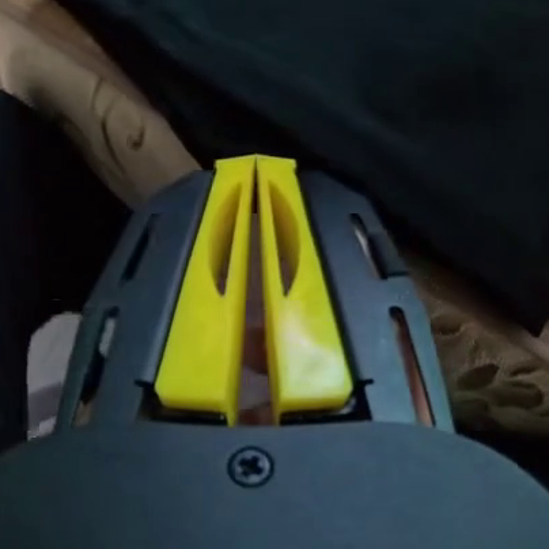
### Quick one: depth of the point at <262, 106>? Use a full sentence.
The distance between the camera and the point at <262, 106> comes out to 17.7 cm.

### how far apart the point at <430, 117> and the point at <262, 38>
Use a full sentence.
The 3D distance between the point at <430, 117> and the point at <262, 38> comes to 10.7 cm.

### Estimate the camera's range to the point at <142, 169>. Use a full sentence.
Relative to the camera, the point at <142, 169> sits at a depth of 25.3 cm.

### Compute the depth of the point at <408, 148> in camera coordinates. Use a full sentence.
The point at <408, 148> lies at roughly 17.4 cm from the camera.

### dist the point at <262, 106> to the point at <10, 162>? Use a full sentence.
distance from the point at <262, 106> to the point at <10, 162> is roughly 19.7 cm

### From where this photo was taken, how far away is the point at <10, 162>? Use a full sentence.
The depth of the point at <10, 162> is 23.0 cm.

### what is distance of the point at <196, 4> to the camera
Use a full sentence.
The camera depth at the point at <196, 4> is 19.7 cm.

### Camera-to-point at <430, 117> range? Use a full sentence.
Along the camera's viewing axis, the point at <430, 117> is 17.7 cm out.

